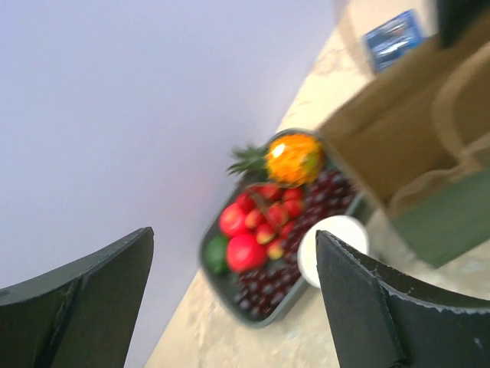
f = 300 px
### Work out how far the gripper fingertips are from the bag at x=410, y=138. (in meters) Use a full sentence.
The gap between the jaw tips and the bag is about 0.283 m.

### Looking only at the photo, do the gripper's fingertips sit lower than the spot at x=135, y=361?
No.

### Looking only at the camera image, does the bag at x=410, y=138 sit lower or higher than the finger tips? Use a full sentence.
The bag at x=410, y=138 is higher in the camera image.

